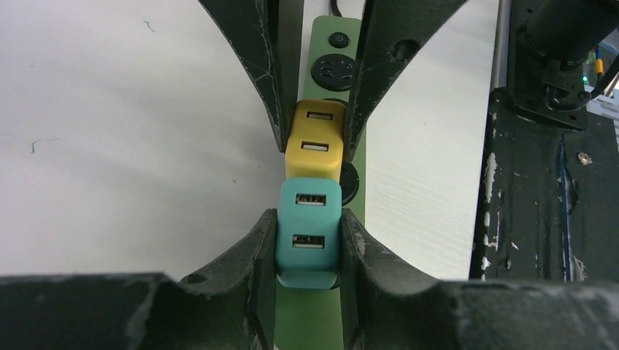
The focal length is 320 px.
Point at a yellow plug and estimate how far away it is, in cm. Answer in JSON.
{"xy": [314, 149], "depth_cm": 14.2}
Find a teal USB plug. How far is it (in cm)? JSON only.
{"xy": [310, 200], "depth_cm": 13.1}
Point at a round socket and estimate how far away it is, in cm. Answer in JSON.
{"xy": [331, 68], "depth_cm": 22.7}
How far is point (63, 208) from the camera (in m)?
0.196
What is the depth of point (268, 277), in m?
0.089
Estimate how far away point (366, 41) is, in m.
0.091
